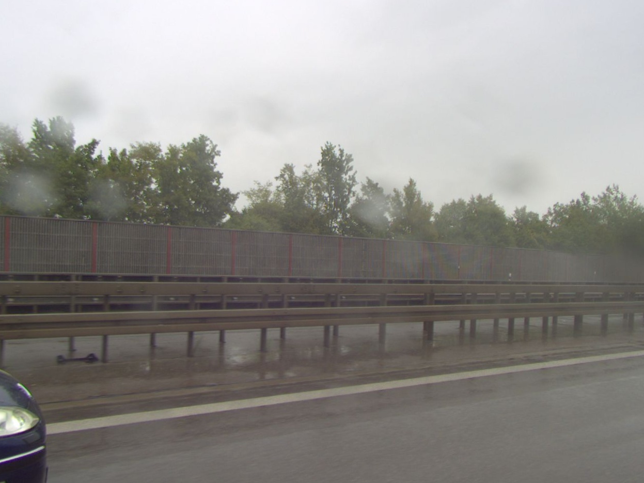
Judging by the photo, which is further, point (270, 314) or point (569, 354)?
point (569, 354)

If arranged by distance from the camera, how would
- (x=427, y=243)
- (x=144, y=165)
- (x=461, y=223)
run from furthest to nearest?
(x=461, y=223), (x=427, y=243), (x=144, y=165)

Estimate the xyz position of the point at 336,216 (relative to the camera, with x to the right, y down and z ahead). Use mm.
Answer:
(1080, -1816, 39162)

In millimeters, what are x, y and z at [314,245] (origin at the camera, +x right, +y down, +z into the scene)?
(-565, 247, 33458)

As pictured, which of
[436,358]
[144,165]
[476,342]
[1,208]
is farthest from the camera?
[144,165]

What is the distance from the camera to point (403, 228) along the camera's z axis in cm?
4240

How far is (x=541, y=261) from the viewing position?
49.0 m

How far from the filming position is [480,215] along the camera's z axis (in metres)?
46.5

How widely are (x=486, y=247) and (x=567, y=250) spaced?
1328cm

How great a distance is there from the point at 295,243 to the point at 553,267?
97.7ft

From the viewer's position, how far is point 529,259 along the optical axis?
157 ft

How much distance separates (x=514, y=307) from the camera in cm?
1200

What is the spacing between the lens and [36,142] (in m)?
24.9

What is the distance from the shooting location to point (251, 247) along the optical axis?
30778mm

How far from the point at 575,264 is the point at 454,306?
47807mm

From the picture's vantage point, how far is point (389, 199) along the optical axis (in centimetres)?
4584

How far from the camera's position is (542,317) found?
43.4ft

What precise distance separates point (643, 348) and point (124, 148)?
27455 millimetres

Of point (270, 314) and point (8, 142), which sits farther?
point (8, 142)

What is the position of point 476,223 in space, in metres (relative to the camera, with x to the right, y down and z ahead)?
(13.47, -1.43, 46.42)

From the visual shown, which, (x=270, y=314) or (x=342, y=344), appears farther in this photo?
(x=342, y=344)

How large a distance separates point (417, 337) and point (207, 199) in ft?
73.1

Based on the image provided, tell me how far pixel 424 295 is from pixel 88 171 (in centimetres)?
2276
